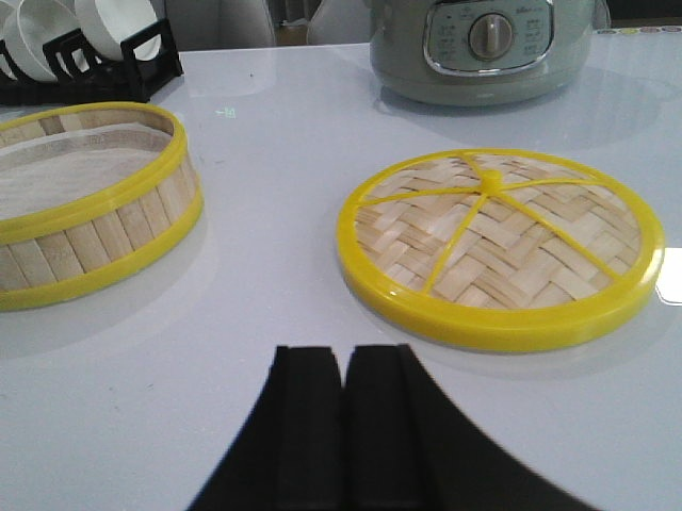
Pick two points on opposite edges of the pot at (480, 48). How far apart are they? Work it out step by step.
Physical size ≈ 22.7 cm
Edges: (371, 52), (587, 52)
Size in pixels = 587 - 371 = 216 px
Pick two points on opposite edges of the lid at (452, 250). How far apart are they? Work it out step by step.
Physical size ≈ 20.3 cm
Edges: (338, 250), (663, 250)
Size in pixels = 663 - 338 = 325 px
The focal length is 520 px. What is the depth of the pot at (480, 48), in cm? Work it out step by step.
Depth = focal length × physical size / size in pixels = 520 × 22.7 / 216 = 54.6 cm
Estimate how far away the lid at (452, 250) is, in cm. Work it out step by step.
Depth = focal length × physical size / size in pixels = 520 × 20.3 / 325 = 32.5 cm
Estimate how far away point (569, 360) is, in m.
0.290
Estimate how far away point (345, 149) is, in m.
0.530
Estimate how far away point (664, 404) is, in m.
0.263
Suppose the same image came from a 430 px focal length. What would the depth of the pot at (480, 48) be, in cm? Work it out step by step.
Depth = focal length × physical size / size in pixels = 430 × 22.7 / 216 = 45.2 cm
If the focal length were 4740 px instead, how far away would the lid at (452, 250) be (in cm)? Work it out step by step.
Depth = focal length × physical size / size in pixels = 4740 × 20.3 / 325 = 296.1 cm
